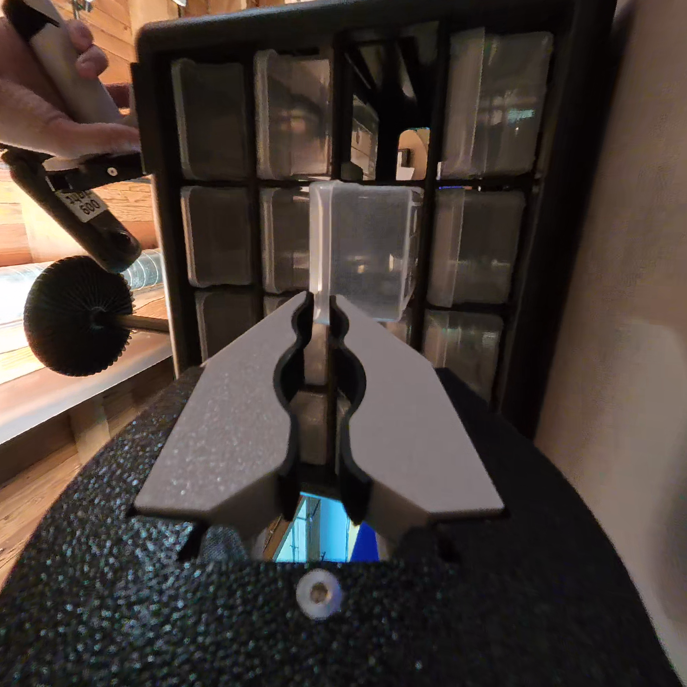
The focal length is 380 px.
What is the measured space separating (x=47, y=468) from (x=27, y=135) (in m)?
3.39

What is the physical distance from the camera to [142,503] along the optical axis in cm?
6.4

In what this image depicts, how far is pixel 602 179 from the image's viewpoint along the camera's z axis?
14.6 cm

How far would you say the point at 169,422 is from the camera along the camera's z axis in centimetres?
7.9

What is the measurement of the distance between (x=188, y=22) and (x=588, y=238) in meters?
0.20

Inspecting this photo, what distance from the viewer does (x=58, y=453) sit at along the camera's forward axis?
2.81m

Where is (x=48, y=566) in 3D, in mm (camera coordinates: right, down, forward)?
(-45, 33, 54)

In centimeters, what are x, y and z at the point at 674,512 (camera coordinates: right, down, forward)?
(7.1, 3.7, 8.8)

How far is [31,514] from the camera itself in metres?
2.64

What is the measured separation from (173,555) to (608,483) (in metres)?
0.12

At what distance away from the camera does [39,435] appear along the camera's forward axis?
8.663 ft

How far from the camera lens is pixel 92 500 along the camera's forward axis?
0.207 ft

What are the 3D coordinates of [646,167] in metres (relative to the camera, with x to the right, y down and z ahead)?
(0.088, -0.052, 0.116)

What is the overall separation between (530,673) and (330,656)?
0.02 meters

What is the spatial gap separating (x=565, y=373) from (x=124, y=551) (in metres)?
0.17

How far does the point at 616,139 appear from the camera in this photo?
0.14 metres

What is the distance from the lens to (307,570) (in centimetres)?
5.3
